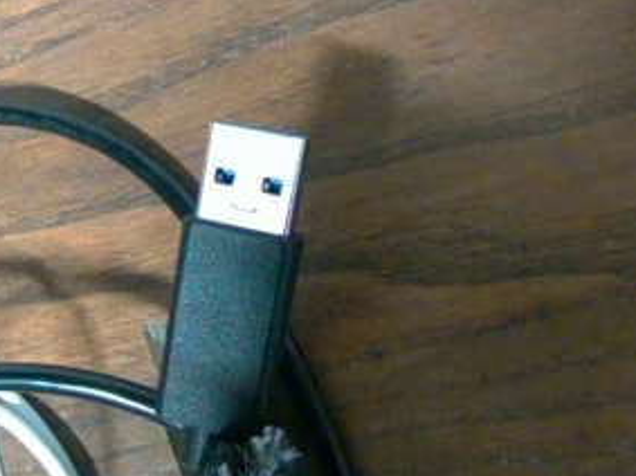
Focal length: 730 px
Can you estimate how far the point at (542, 120) is from the point at (347, 189), in millimeters? Number only.
30
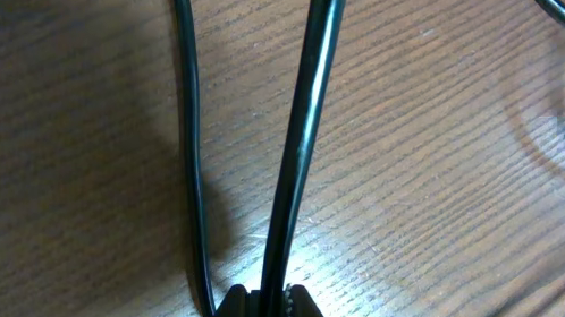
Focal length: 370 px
Can you estimate how far the point at (165, 162) is from the point at (407, 99), in millimeters? Number only.
88
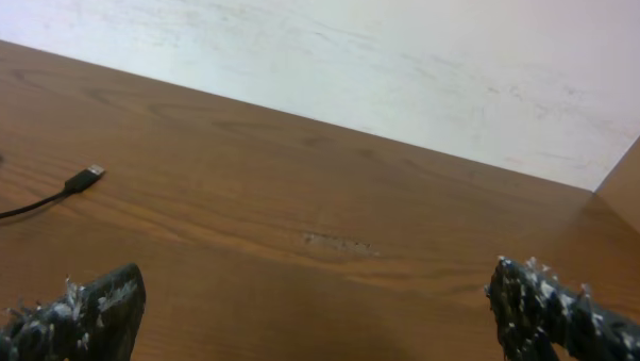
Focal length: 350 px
Can you estimate how far the point at (37, 305) is from the point at (449, 239), in millimeters? Number only.
389
